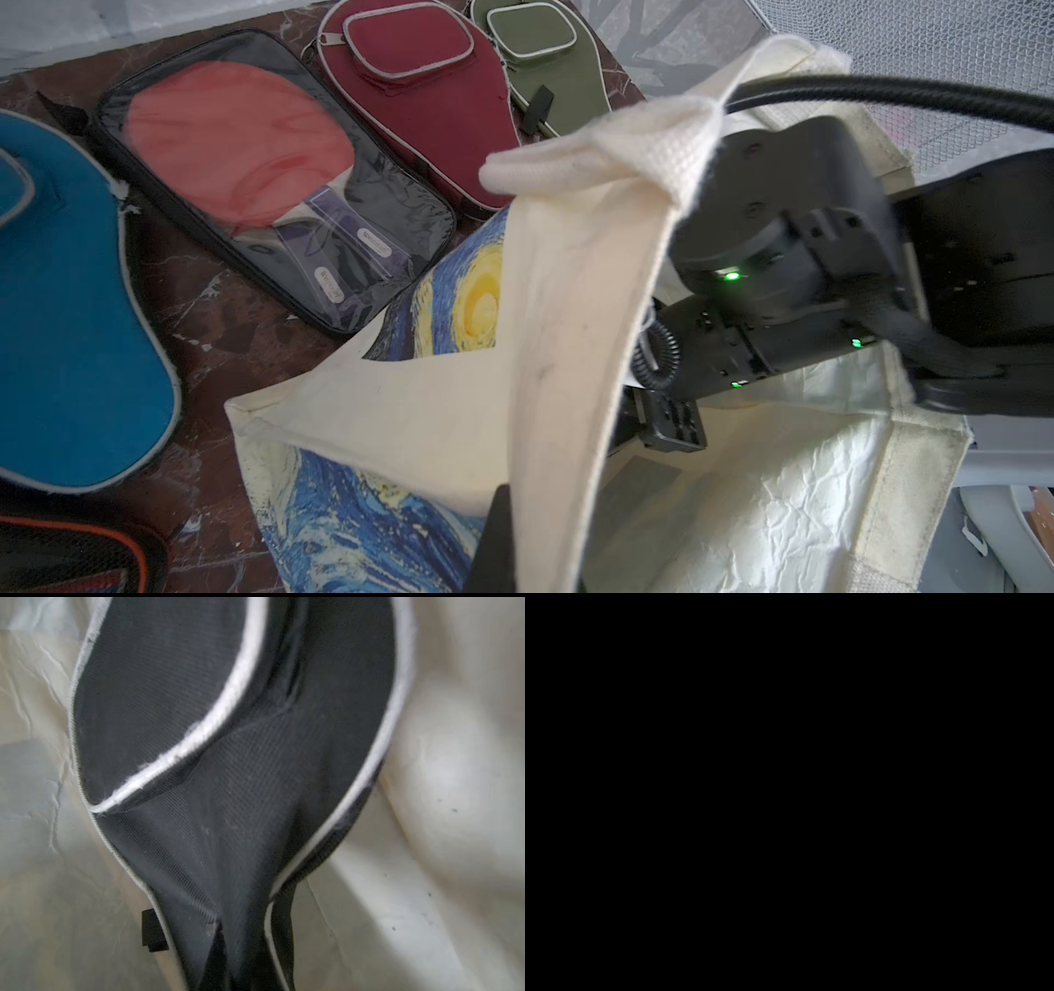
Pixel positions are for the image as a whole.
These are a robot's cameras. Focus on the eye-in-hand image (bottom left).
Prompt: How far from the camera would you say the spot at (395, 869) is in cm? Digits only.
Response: 16.7

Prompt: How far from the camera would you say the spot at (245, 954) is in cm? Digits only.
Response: 6.7

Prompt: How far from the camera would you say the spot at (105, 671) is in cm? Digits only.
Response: 8.3

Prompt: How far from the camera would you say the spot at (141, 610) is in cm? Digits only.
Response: 6.6

